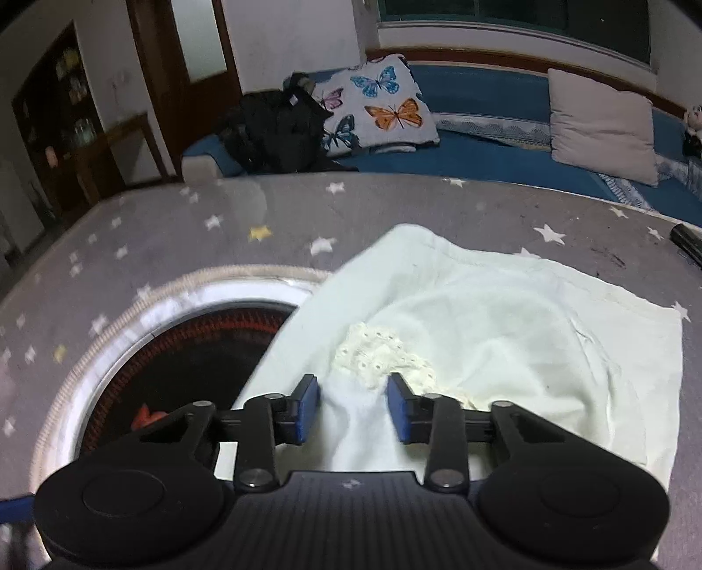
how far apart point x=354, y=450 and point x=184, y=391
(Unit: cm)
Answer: I get 13.0 cm.
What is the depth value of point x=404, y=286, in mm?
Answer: It's about 186 mm away.
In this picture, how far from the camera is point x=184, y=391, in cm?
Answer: Depth: 19.2 cm.
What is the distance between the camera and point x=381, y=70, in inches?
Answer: Estimated at 47.4 in.
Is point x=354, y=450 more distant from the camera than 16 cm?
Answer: no
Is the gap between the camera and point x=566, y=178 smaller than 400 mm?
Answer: no
